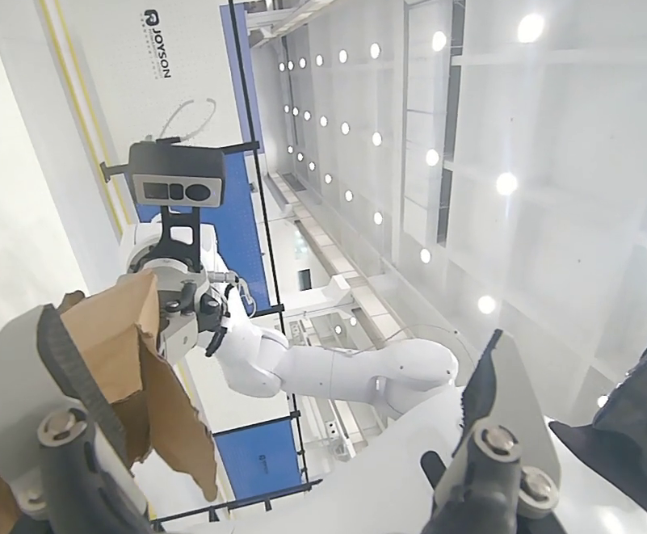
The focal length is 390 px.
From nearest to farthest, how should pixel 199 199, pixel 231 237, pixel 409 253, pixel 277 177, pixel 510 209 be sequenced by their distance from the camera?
pixel 199 199, pixel 231 237, pixel 510 209, pixel 409 253, pixel 277 177

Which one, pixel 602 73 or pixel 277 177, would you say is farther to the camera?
pixel 277 177

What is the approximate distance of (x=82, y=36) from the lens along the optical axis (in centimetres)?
245.7

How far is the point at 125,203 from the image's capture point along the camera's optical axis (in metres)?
2.970

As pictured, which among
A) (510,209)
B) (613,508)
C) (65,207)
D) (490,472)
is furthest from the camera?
(510,209)

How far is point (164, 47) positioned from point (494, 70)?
3919 millimetres

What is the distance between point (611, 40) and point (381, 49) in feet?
11.331

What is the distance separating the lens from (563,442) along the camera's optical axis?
419mm

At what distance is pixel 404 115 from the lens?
20.620 feet

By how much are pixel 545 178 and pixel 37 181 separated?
498.3cm

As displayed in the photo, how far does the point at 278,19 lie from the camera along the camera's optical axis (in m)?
6.872

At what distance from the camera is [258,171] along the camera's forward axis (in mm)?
3113

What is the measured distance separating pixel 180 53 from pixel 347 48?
5.320 m

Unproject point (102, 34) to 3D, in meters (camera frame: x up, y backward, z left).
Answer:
(1.503, -2.477, 1.412)

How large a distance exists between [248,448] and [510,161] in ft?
14.725

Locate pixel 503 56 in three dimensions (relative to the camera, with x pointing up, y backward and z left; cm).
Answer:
(236.9, -473.5, -203.4)

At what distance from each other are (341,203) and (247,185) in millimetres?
5206

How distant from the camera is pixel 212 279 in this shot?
376 millimetres

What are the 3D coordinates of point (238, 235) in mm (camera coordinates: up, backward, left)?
(259, -3191, 698)

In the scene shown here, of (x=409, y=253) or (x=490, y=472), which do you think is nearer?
(x=490, y=472)

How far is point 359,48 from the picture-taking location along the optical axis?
6.892m

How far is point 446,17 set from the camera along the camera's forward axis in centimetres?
539.9

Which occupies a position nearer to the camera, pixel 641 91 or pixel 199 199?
pixel 199 199
